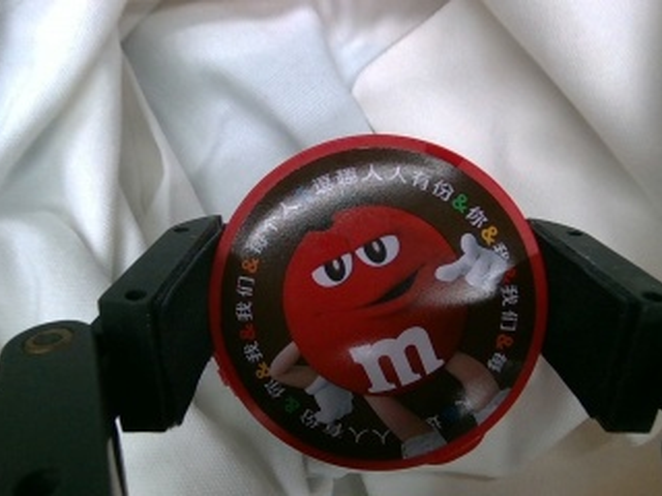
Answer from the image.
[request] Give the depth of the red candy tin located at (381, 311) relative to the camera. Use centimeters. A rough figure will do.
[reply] Around 7 cm
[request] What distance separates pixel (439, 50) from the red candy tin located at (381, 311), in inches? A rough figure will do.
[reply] Around 5 in
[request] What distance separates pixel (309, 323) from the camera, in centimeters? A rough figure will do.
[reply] Around 7 cm
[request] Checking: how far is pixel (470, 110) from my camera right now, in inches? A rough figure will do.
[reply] Around 6 in
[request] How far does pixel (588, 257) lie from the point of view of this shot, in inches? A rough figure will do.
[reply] Around 3 in
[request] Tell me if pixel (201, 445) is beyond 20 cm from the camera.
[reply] No
